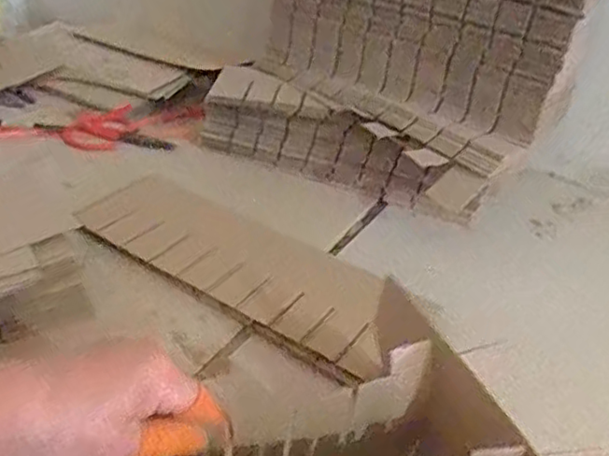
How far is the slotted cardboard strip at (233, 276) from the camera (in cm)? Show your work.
Endpoints: (95, 202), (383, 372)
Real size ≈ 33.6 cm
Size in pixels = √((383 − 95)² + (372 − 202)²) = 334 px
Focal length ≈ 620 px
Depth = focal length × real size ÷ size in pixels = 620 × 33.6 ÷ 334 = 62.4 cm
